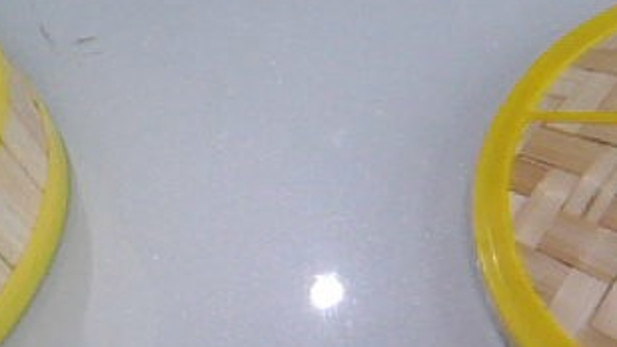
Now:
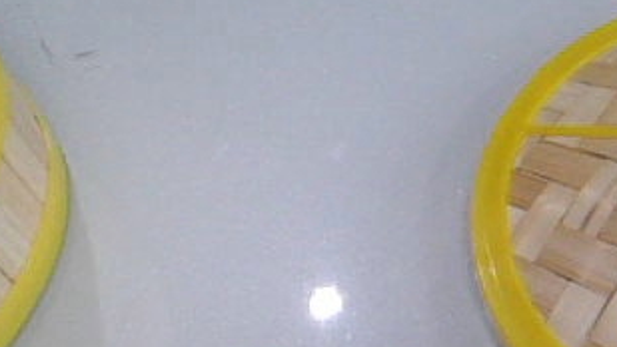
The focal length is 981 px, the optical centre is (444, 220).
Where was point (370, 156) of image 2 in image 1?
[371, 142]
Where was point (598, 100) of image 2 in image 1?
[599, 86]
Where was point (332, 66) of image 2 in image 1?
[333, 52]
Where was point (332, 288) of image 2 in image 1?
[333, 275]
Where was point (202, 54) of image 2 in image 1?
[202, 40]
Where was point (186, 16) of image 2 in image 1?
[186, 2]
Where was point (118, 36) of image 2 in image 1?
[118, 22]
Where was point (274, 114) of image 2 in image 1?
[275, 100]
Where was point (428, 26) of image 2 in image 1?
[429, 12]
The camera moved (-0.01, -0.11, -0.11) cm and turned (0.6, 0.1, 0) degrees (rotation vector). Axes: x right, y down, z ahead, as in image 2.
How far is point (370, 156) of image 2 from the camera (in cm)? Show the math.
Same point in image 1: (371, 142)
Lens distortion: small
With the camera's turn undone = (371, 142) rotated by (-0.6, -0.1, 0) degrees = (369, 152)
Disparity in y = 152 - 156 = -4 px, too small to triangulate
Depth by eye ≈ 41.4 cm
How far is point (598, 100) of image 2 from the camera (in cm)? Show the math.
Same point in image 1: (599, 86)
Lens distortion: small
With the camera's turn undone = (599, 86) rotated by (-0.6, -0.1, 0) degrees = (597, 96)
Disparity in y = 96 - 100 = -4 px, too small to triangulate
Depth by eye ≈ 38.3 cm
